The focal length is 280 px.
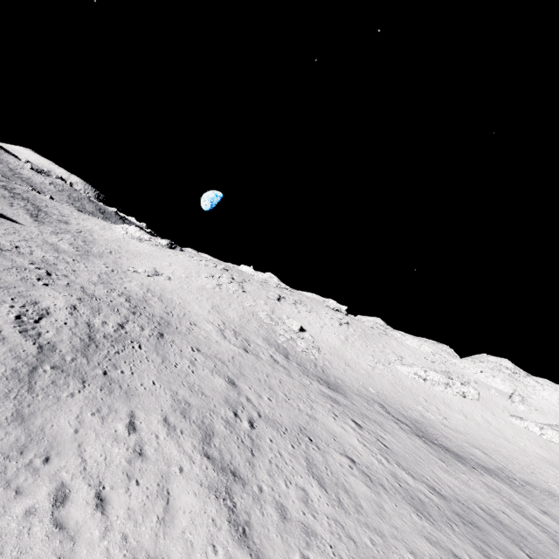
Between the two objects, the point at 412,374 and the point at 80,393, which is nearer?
the point at 80,393

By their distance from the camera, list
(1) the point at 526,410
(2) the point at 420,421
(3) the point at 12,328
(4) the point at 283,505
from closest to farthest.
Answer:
1. (4) the point at 283,505
2. (3) the point at 12,328
3. (2) the point at 420,421
4. (1) the point at 526,410

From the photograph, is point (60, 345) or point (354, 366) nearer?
point (60, 345)

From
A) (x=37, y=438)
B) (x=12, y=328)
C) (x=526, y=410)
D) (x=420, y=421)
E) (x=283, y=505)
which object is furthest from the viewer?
(x=526, y=410)

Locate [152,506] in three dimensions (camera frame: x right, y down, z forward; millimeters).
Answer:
(-3904, 6963, 8586)

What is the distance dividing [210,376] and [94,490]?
9822 millimetres

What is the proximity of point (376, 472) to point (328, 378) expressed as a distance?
598 inches

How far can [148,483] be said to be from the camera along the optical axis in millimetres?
9219

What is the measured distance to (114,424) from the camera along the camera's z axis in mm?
10852

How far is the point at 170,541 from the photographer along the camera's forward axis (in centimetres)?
788

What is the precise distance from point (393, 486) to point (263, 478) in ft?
26.0

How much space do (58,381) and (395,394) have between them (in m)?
35.7

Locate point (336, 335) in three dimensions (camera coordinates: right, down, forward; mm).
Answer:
(9371, 9228, 45781)

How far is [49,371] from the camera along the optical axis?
38.7 ft

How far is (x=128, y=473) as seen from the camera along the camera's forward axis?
9234mm

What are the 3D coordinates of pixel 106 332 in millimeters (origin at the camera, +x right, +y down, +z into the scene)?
(-10656, 3264, 17266)

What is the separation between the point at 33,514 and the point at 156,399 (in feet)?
20.9

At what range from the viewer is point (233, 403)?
53.0 ft

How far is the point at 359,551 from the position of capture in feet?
33.6

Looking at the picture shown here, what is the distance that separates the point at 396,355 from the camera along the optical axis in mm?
47625

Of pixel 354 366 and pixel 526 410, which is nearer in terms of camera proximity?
pixel 354 366

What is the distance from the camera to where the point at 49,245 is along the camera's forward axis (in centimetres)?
3111

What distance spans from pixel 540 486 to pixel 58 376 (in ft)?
131
